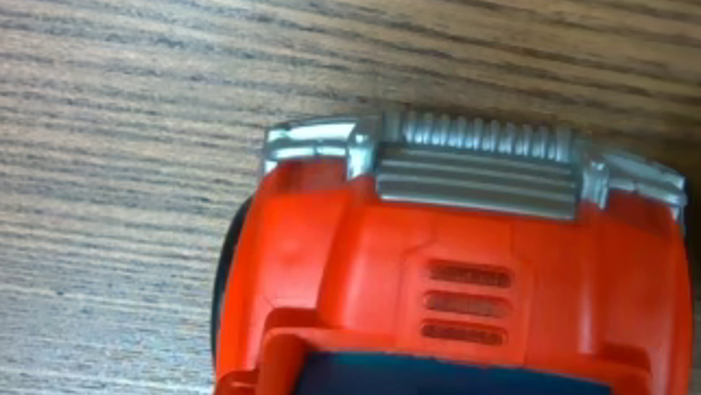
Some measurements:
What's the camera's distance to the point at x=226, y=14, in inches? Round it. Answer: 5 inches
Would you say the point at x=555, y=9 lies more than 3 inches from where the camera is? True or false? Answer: true
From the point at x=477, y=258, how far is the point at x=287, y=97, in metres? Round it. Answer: 0.05 metres
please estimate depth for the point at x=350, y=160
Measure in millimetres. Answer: 88 millimetres
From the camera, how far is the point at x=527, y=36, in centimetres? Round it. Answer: 11 centimetres
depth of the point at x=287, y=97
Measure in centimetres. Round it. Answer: 12 centimetres
